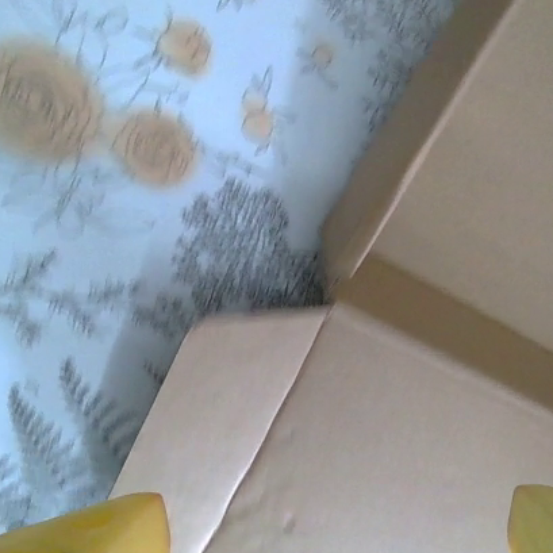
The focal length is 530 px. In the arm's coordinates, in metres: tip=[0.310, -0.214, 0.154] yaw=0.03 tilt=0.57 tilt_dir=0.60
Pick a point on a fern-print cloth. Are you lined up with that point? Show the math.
Fern-print cloth: pixel (122, 172)
Where the gripper would land: (188, 376)
Error right in the picture ≈ -0.015 m
Error up in the picture ≈ 0.074 m
Picture right, in the arm's axes = (cos(yaw), sin(yaw)) = (cos(0.03), sin(0.03)) = (1.000, 0.030)
Picture up, in the arm's axes = (-sin(yaw), cos(yaw)) = (-0.030, 1.000)
Move = error right * picture right + error up * picture up = -0.015 * (1.000, 0.030) + 0.074 * (-0.030, 1.000) = (-0.017, 0.074) m
New position = tip + move = (0.310, -0.214) + (-0.017, 0.074) = (0.293, -0.140) m
Length of the move = sqrt((-0.017)^2 + 0.074^2) = 0.076 m
Lined up (within 0.02 m)? 0.076 >= 0.02, so no
